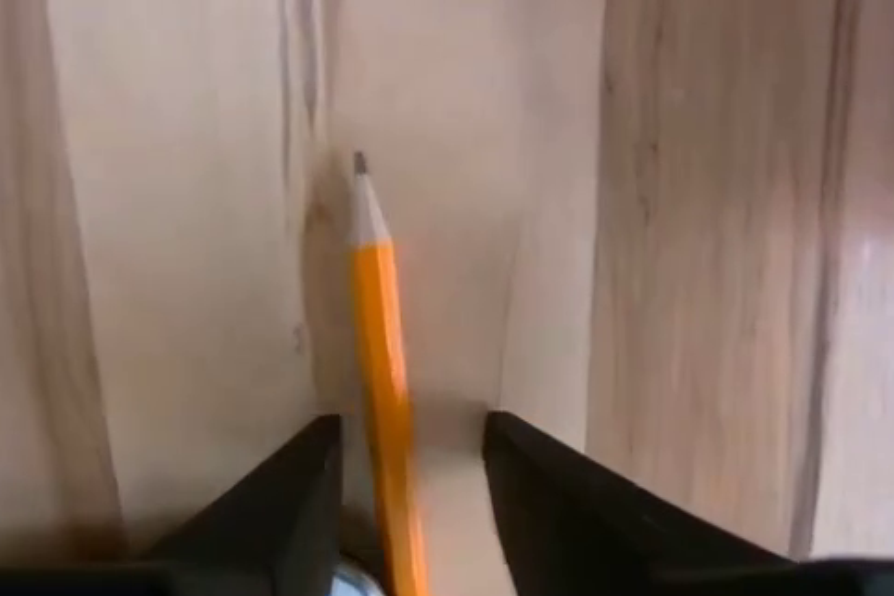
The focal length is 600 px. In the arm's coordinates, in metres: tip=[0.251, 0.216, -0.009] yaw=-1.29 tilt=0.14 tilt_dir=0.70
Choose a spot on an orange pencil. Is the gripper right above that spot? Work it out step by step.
Orange pencil: pixel (377, 353)
Going straight down, the gripper lands at: (424, 437)
Error right in the image ≈ -0.009 m
Error up in the image ≈ 0.017 m
Image right, in the arm's axes = (cos(yaw), sin(yaw)) = (cos(-1.29), sin(-1.29)) = (0.277, -0.961)
Image up, in the arm's axes = (-sin(yaw), cos(yaw)) = (0.961, 0.277)
Move = error right × image right + error up × image up = -0.009 × (0.277, -0.961) + 0.017 × (0.961, 0.277) = (0.014, 0.013) m
Goal = tip + move = (0.251, 0.216) + (0.014, 0.013) = (0.265, 0.229) m
Distance to move = √(0.014² + 0.013²) = 0.019 m
Lined up (within 0.02 m)? 0.019 < 0.02, so yes
